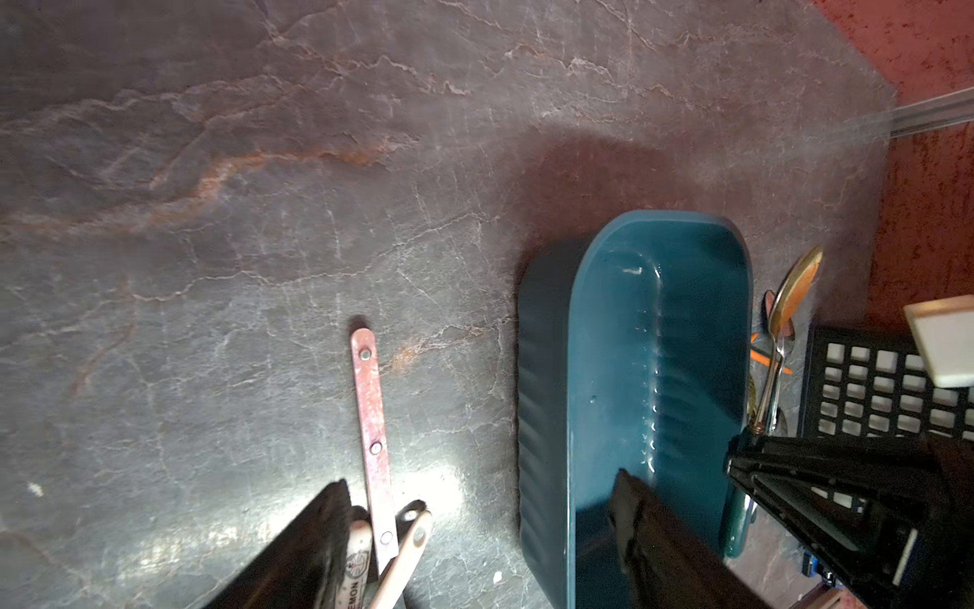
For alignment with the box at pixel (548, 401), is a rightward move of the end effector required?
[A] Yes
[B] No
A
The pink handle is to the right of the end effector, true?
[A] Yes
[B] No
B
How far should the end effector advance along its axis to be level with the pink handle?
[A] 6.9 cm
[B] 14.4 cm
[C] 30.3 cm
A
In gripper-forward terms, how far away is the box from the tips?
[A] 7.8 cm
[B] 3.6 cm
A
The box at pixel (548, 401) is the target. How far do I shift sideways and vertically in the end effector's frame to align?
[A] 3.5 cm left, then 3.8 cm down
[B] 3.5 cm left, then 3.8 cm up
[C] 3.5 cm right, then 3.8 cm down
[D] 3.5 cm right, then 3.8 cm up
C
